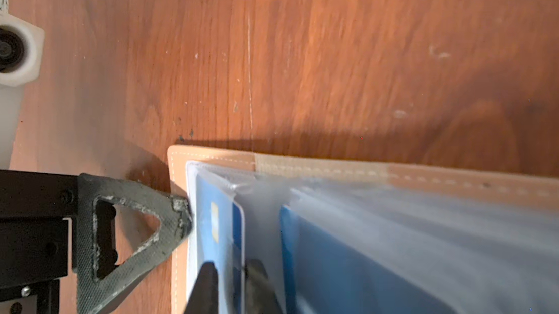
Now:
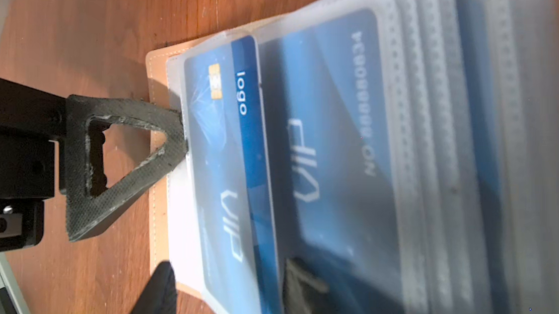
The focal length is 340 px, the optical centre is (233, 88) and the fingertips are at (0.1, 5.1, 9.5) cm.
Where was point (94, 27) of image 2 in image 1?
[115, 95]
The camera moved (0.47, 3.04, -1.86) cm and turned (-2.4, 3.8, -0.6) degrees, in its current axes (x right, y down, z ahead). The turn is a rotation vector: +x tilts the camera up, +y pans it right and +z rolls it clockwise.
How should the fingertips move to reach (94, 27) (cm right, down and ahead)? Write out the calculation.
In image 1: (115, 95)
Lens distortion: small, but non-square pixels can throw off triangulation
Depth by eye ≈ 21.4 cm
Right of the camera ≈ -8.7 cm
Down from the camera ≈ -3.6 cm
From the fingertips = (right, down, depth) - fingertips = (-8.7, -3.6, 21.4) - (0.1, 5.1, 9.5) = (-8.8, -8.7, 11.9) cm
Between the fingers? no
